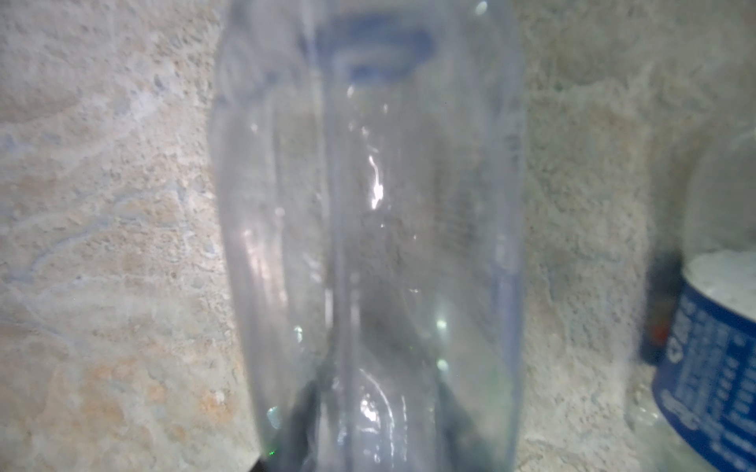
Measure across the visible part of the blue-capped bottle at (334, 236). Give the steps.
Real span ≈ 9.6 cm
Endpoints: (223, 236), (521, 236)
Span in the image = 521 - 223 = 298 px
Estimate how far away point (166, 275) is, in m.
0.088
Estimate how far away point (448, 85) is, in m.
0.076
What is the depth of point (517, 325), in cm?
9.2
